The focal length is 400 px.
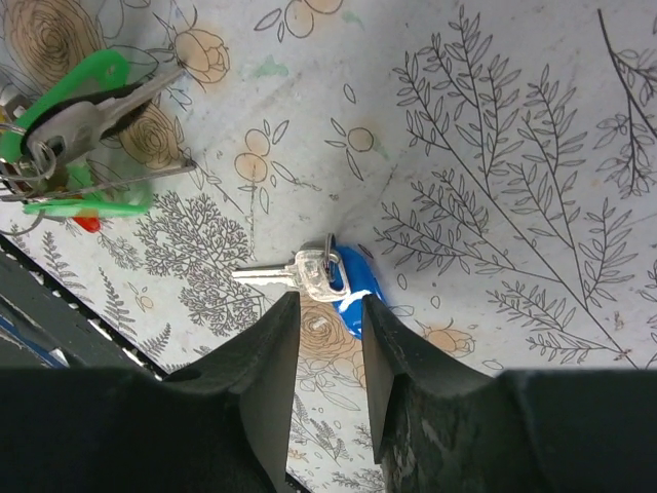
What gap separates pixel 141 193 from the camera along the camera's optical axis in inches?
6.32

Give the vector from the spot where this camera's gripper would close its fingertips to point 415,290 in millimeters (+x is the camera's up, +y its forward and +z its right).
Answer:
(4, 6, 33)

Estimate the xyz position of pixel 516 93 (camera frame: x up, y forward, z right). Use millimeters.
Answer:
(44, 111, 51)

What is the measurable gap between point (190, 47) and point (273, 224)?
0.215ft

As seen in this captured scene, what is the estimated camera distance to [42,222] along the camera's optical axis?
7.40 inches

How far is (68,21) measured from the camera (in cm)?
13.2

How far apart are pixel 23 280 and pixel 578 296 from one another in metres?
0.266

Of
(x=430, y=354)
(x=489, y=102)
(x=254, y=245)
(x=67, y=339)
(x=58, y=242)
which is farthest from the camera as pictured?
(x=67, y=339)

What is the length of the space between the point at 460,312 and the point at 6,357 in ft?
0.928

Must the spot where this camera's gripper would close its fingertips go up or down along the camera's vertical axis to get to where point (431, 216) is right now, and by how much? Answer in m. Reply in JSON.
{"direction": "up", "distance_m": 0.030}

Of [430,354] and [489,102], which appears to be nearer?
[430,354]

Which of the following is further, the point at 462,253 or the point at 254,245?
the point at 254,245

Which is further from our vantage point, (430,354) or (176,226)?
(176,226)

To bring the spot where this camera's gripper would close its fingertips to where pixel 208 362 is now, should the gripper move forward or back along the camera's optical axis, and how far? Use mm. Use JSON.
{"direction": "back", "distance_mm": 67}

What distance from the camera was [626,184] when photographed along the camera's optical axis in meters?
0.116

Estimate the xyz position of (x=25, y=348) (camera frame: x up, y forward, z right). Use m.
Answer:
(-0.060, 0.246, -0.190)

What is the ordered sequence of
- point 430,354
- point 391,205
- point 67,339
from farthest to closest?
point 67,339 > point 391,205 > point 430,354

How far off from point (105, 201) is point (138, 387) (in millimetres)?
137

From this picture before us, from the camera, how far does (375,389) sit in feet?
0.333

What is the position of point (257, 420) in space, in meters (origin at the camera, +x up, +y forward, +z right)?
(-0.028, 0.067, -0.013)

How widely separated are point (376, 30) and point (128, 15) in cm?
8.0

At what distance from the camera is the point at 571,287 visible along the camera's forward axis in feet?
0.453

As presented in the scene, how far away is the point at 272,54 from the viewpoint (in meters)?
0.122

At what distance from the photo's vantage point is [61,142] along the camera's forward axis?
0.116m

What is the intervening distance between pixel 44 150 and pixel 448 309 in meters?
0.144

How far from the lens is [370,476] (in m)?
0.234

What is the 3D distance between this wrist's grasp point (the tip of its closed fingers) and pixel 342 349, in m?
0.043
